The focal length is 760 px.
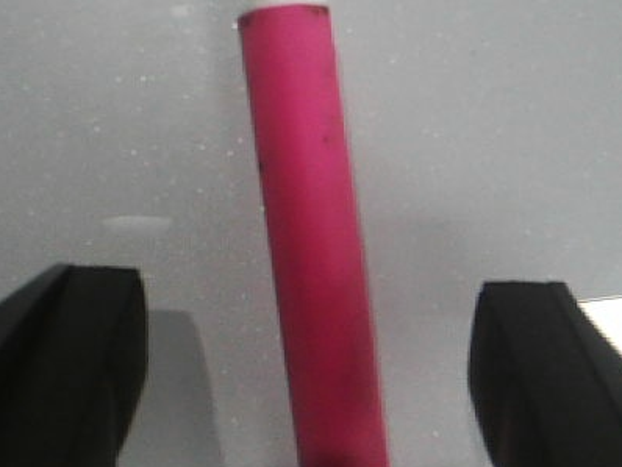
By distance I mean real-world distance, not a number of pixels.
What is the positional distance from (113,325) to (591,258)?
0.085 m

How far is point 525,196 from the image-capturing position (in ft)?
0.447

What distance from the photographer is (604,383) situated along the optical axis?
0.089 m

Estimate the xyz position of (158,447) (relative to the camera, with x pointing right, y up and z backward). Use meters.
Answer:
(-0.027, -0.037, -0.141)

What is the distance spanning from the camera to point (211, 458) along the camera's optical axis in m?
0.141

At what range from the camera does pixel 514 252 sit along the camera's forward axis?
0.137 m

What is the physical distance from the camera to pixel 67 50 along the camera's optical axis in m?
0.132

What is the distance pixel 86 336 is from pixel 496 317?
52 mm

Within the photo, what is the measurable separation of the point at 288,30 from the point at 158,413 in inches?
2.80

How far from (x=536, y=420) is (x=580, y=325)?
2.1cm

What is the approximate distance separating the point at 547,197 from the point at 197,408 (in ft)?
0.238

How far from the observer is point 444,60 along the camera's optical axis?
0.133m

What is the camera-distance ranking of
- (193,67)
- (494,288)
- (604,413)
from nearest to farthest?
(604,413) < (494,288) < (193,67)

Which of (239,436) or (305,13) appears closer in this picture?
(305,13)

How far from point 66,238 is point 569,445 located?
0.091m

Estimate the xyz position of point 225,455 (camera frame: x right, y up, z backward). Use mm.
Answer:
(-15, -39, -141)

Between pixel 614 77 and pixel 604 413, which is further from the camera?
pixel 614 77

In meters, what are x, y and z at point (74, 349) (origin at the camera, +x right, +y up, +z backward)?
(-0.028, -0.013, -0.093)

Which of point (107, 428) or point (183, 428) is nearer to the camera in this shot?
point (107, 428)

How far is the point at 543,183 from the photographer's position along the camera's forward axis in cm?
13.6

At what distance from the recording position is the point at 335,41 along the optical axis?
13.2 cm

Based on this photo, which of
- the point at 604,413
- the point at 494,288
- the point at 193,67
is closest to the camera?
the point at 604,413

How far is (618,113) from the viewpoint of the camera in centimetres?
13.4
